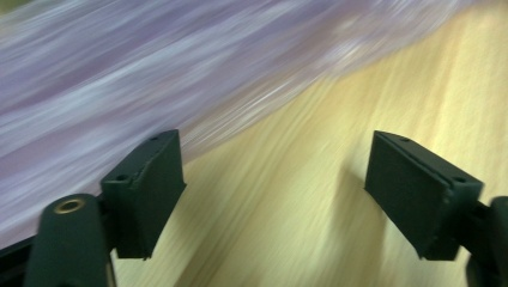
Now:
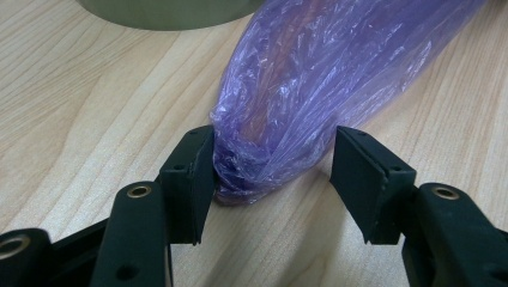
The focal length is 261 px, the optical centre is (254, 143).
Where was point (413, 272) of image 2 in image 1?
on the gripper
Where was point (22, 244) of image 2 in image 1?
on the gripper
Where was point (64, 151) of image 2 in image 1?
out of view
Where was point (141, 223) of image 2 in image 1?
on the gripper
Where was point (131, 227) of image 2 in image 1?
on the gripper
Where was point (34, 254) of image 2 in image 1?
on the gripper
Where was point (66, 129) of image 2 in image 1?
out of view
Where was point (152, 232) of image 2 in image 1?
on the gripper
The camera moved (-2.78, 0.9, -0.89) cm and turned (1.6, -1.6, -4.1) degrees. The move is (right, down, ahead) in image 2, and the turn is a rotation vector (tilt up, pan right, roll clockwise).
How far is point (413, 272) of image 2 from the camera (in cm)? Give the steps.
In image 1: it moves with the camera, so can't triangulate
Depth by eye ≈ 6.3 cm
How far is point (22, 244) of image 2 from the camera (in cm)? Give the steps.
In image 1: it moves with the camera, so can't triangulate
Depth by eye ≈ 5.4 cm
